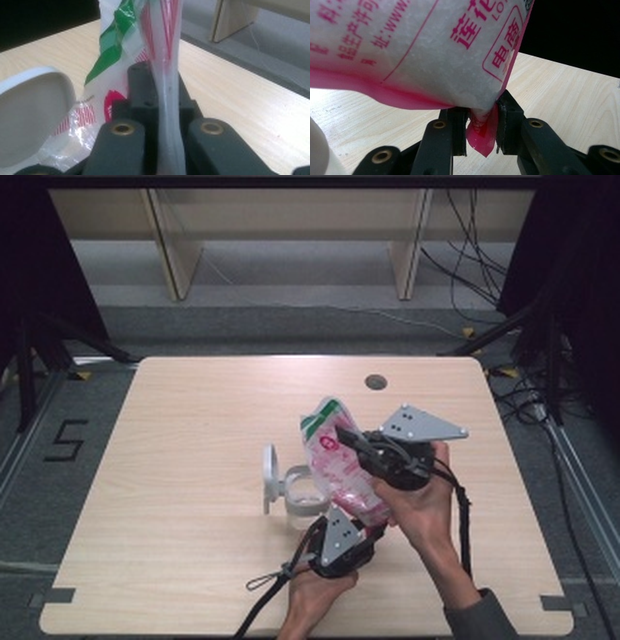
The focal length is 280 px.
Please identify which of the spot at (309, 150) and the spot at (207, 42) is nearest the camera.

the spot at (309, 150)

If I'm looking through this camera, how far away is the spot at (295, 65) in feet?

approx. 6.3 feet

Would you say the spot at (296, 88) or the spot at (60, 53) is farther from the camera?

the spot at (296, 88)

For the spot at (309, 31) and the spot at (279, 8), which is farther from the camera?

the spot at (309, 31)

